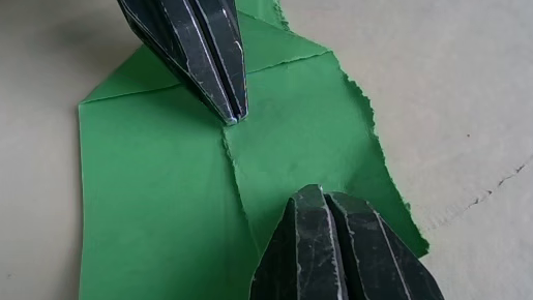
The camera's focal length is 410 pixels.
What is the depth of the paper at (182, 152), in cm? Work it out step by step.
True size: about 8.3 cm
Edges: (83, 189), (357, 87)
Size in pixels = sqrt((357 - 83)^2 + (189 - 87)^2) = 292 px
Distance from the camera = focal length * true size / size in pixels = 410 * 8.3 / 292 = 11.7 cm
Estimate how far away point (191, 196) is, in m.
0.108
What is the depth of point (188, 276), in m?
0.096
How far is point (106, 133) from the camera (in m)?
0.119
